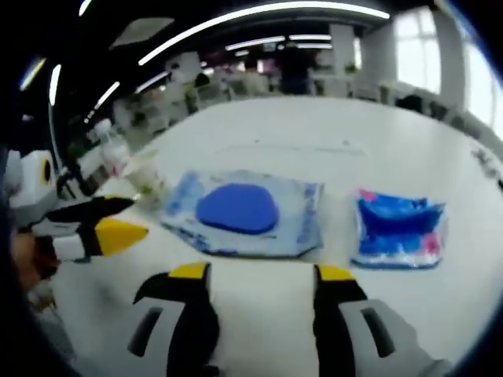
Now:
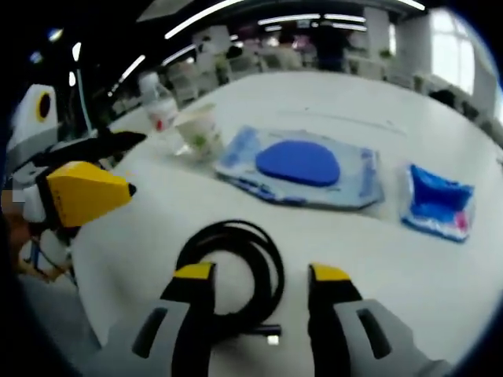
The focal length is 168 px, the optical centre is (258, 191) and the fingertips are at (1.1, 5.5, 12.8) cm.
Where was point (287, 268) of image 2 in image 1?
[222, 317]
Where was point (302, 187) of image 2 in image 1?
[237, 236]
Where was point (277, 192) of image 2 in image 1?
[212, 242]
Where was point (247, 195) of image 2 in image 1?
[186, 245]
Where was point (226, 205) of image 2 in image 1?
[167, 256]
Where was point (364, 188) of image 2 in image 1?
[303, 233]
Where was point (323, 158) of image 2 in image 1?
[260, 201]
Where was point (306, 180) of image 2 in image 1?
[241, 229]
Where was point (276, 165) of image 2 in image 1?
[213, 214]
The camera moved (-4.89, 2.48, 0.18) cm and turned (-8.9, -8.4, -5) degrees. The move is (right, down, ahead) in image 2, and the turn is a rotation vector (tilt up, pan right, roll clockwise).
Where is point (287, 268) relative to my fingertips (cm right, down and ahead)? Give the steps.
Match in image 1: (222, 317)
Lens distortion: too large to triangulate
Depth by eye ≈ 13.4 cm
Right of the camera ≈ 2.6 cm
Down from the camera ≈ 6.8 cm
Offset = (right, down, depth) - fingertips = (2.6, 6.8, 13.4) - (1.1, 5.5, 12.8) = (1.5, 1.3, 0.6) cm
Would the fingertips close on that exact spot? maybe
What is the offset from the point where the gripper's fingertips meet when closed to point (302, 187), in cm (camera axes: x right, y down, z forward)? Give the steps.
Match in image 1: (237, 236)
Lens distortion: small
With the camera's turn undone = (237, 236) rotated by (8.9, 8.4, 5) degrees = (259, 208)
Shift in x = 259 - 302 = -43 px
Pixels from centre = 259 - 258 = 1 px
Depth = (focal length · move right - pixels from centre · move ahead) / shift = (168 · (-4.89) - 1 · 0.18) / (-43) = (-821.52 - 0.18) / (-43) = -821.7 / (-43) = 19.1 cm
Right of the camera ≈ 5.2 cm
Down from the camera ≈ -0.5 cm
Offset = (right, down, depth) - fingertips = (5.2, -0.5, 19.1) - (1.1, 5.5, 12.8) = (4.1, -6.0, 6.3) cm
Would the fingertips close on that exact spot? no
